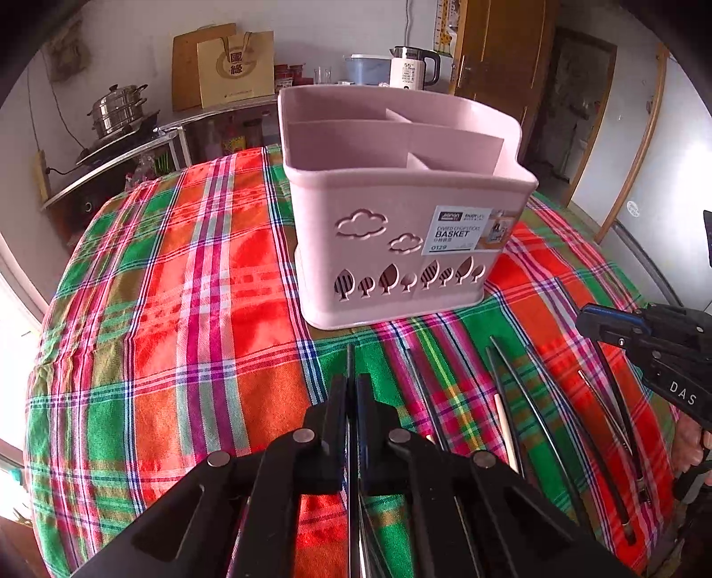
| 3D distance between the surface at x=329, y=484 and the surface at x=336, y=238 | 107mm |
| the surface at x=254, y=150 observed depth | 383mm |
| which farther the surface at x=336, y=238 vs the surface at x=215, y=327 | the surface at x=215, y=327 |
| the surface at x=379, y=422 to the surface at x=333, y=457 straight line | 21mm |
| front-most of the surface at x=416, y=430, the surface at x=329, y=484 | the surface at x=329, y=484 |
| the surface at x=333, y=457 depth | 71mm |
| the surface at x=379, y=422 depth | 86mm |
